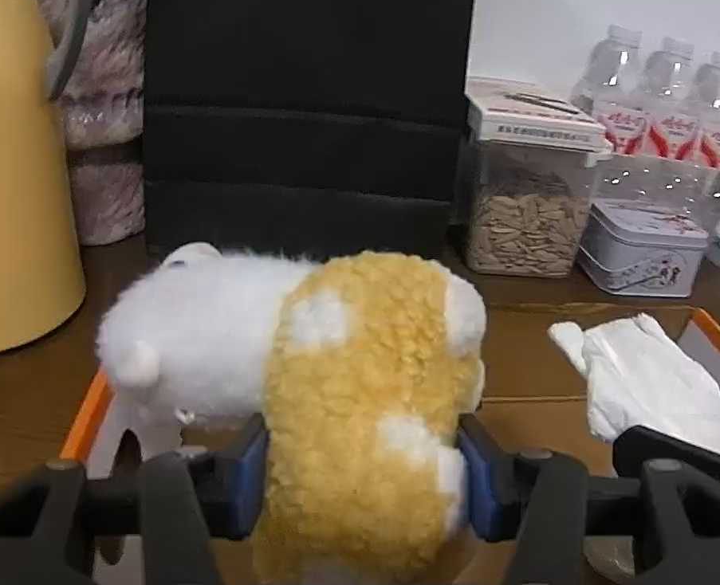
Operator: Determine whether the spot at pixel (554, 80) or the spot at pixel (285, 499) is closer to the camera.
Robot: spot at pixel (285, 499)
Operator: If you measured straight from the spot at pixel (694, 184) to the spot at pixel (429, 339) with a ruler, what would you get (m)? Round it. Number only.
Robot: 0.52
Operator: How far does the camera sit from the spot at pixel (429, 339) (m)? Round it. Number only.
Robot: 0.14
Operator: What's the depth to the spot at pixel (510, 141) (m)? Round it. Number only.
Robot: 0.40
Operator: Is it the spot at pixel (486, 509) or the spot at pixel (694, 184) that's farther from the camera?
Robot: spot at pixel (694, 184)
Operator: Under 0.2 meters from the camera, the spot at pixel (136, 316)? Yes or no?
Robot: Yes
